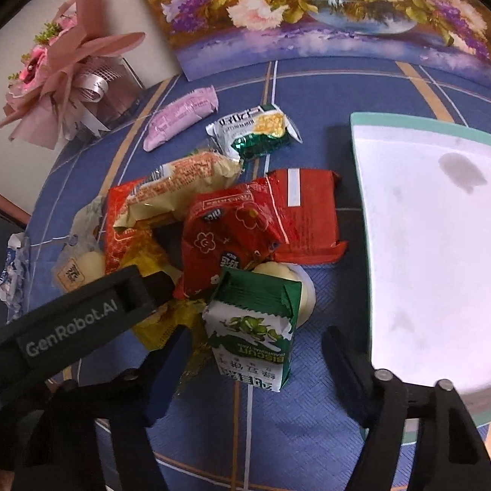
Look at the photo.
Prompt: Can you estimate how wide the green-and-white biscuit pack actually is in cm?
Response: around 4.2 centimetres

Prompt: So how far away from us is the green-and-white biscuit pack in this picture in cm?
Response: around 10.0 centimetres

